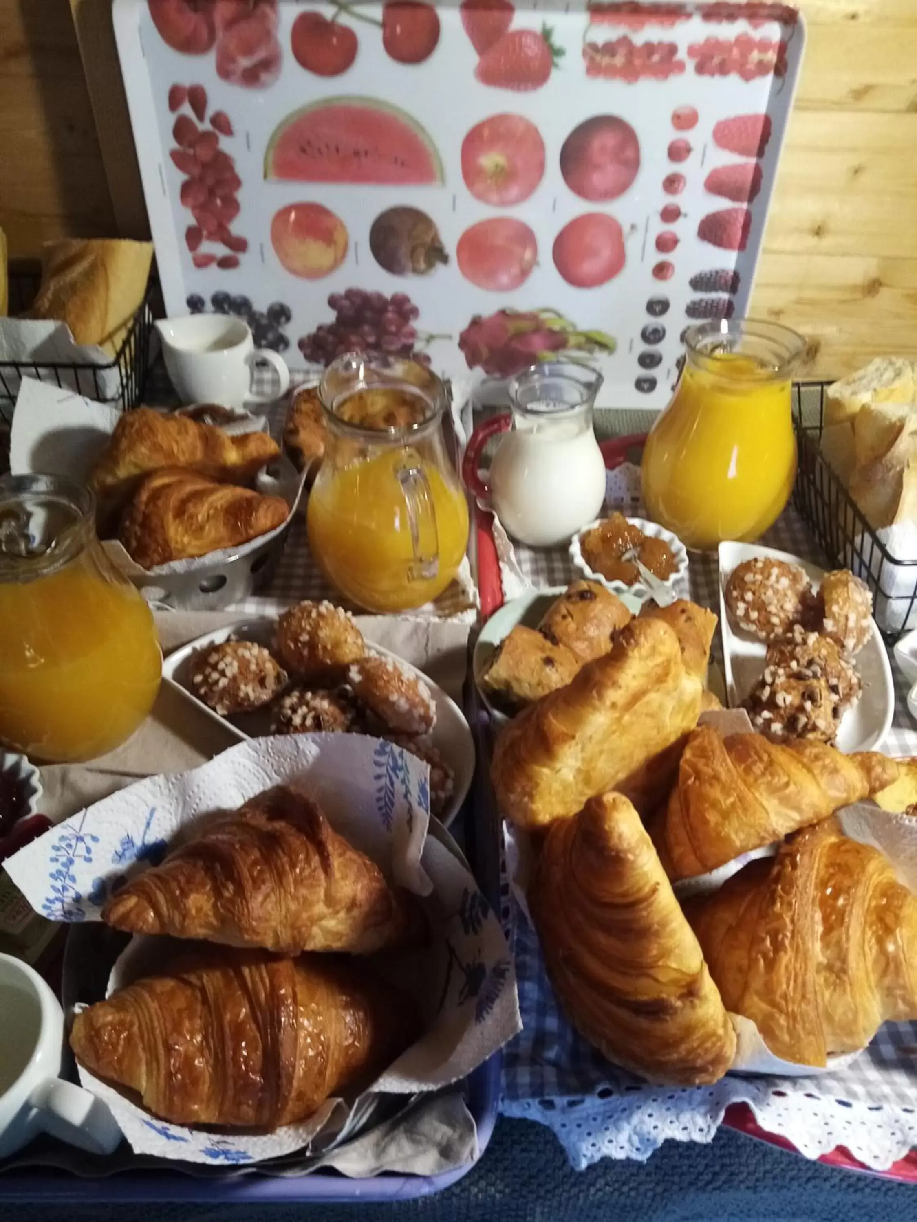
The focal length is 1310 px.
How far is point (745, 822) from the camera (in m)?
0.62
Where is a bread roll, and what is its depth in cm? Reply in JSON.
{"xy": [93, 287], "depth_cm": 92.3}
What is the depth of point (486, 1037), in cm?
57.9
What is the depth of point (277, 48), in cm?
87.6
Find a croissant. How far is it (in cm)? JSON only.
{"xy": [243, 1038], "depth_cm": 58.8}
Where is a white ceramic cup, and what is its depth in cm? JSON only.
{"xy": [217, 359], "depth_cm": 92.2}
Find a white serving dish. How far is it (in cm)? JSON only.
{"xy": [258, 721], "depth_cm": 74.5}
